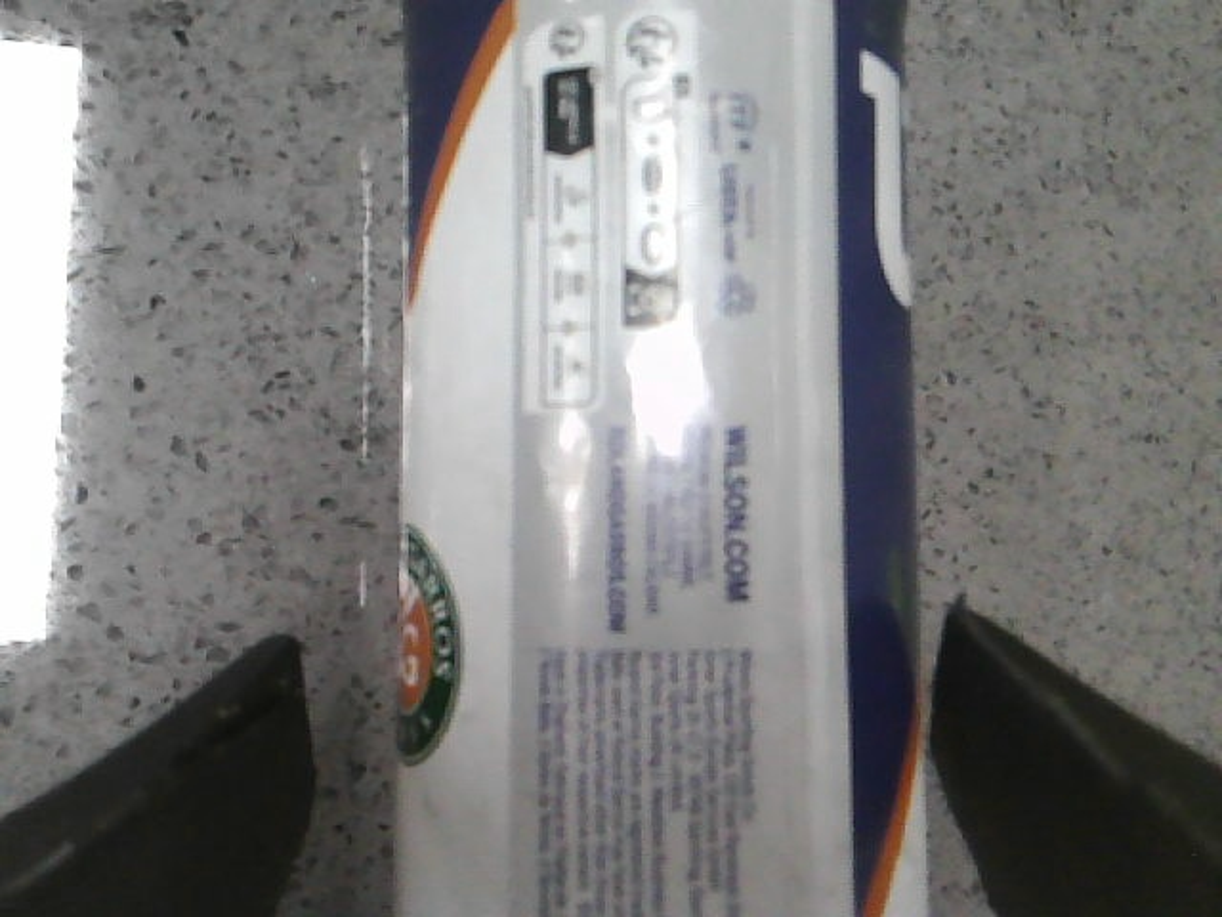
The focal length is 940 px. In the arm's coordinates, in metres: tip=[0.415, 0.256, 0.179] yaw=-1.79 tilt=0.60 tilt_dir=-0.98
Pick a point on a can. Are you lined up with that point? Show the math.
Can: at (659, 707)
Spot straight below the gripper: (629, 694)
Gap right in the picture ≈ -0.014 m (measured in the arm's xy plane; from this camera angle, the point appears right of the landing spot)
Gap up in the picture ≈ 0.007 m
Picture right, in the arm's axes = (cos(yaw), sin(yaw)) = (cos(-1.79), sin(-1.79)) = (-0.217, -0.976)
Picture up, in the arm's axes = (-sin(yaw), cos(yaw)) = (0.976, -0.217)
Move = gap right × picture right + gap up × picture up = -0.014 × (-0.217, -0.976) + 0.007 × (0.976, -0.217) = (0.010, 0.012) m
Target = tip + move = (0.415, 0.256) + (0.010, 0.012) = (0.425, 0.268) m
Distance to move = √(0.010² + 0.012²) = 0.016 m
Lined up (within 0.02 m)? 0.016 < 0.02, so yes
